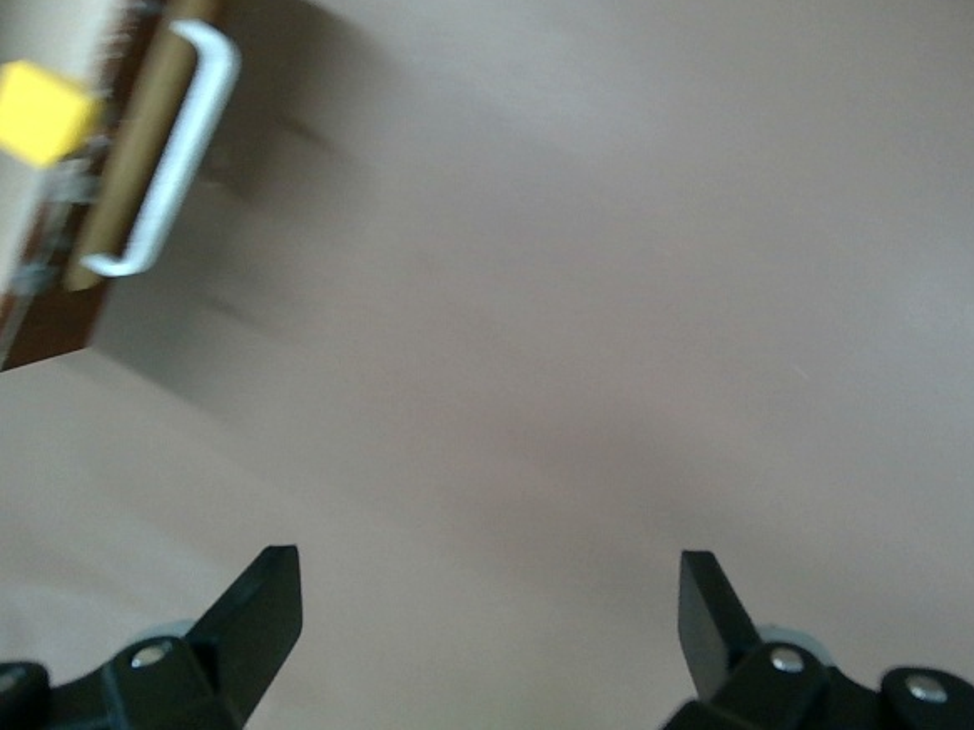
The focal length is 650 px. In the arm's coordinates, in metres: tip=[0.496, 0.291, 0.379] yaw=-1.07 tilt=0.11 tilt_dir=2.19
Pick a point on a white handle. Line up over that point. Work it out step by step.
White handle: pixel (218, 54)
Where the gripper would land: (569, 343)
Error right in the image ≈ -0.222 m
Error up in the image ≈ 0.208 m
Image right, in the arm's axes = (cos(yaw), sin(yaw)) = (cos(-1.07), sin(-1.07)) = (0.480, -0.877)
Image up, in the arm's axes = (-sin(yaw), cos(yaw)) = (0.877, 0.480)
Move = error right × image right + error up × image up = -0.222 × (0.480, -0.877) + 0.208 × (0.877, 0.480) = (0.076, 0.295) m
Target = tip + move = (0.496, 0.291) + (0.076, 0.295) = (0.572, 0.586) m
Distance to move = √(0.076² + 0.295²) = 0.305 m
Lined up before moving (within 0.02 m)? 0.305 ≥ 0.02, so no
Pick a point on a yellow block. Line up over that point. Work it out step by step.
Yellow block: pixel (50, 112)
Where the gripper would land: (569, 343)
Error right in the image ≈ -0.299 m
Error up in the image ≈ 0.164 m
Image right, in the arm's axes = (cos(yaw), sin(yaw)) = (cos(-1.07), sin(-1.07)) = (0.480, -0.877)
Image up, in the arm's axes = (-sin(yaw), cos(yaw)) = (0.877, 0.480)
Move = error right × image right + error up × image up = -0.299 × (0.480, -0.877) + 0.164 × (0.877, 0.480) = (0.000, 0.341) m
Target = tip + move = (0.496, 0.291) + (0.000, 0.341) = (0.496, 0.632) m
Distance to move = √(0.000² + 0.341²) = 0.341 m
Lined up before moving (within 0.02 m)? 0.341 ≥ 0.02, so no
